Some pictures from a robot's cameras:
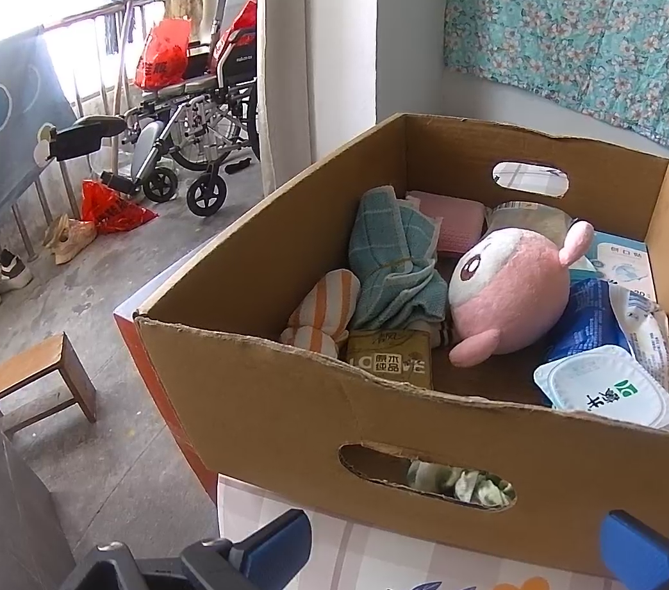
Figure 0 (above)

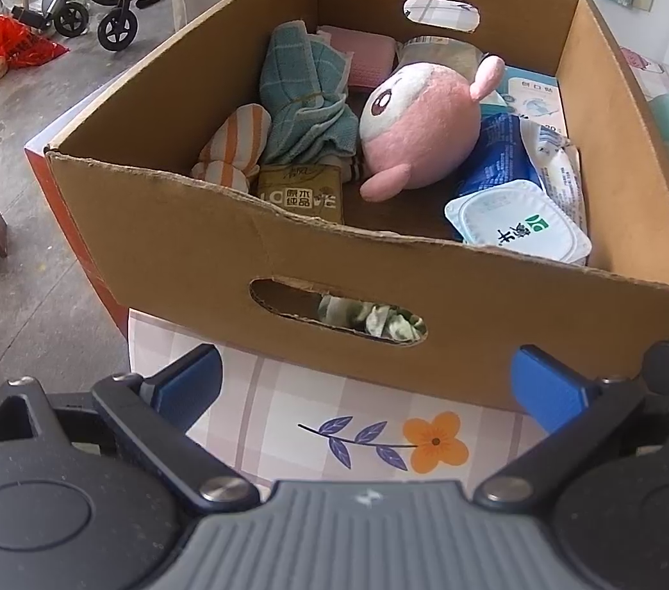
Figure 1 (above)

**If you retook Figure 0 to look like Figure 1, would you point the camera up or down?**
down

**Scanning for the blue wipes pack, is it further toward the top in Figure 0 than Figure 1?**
no

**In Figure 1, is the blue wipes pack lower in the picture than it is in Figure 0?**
no

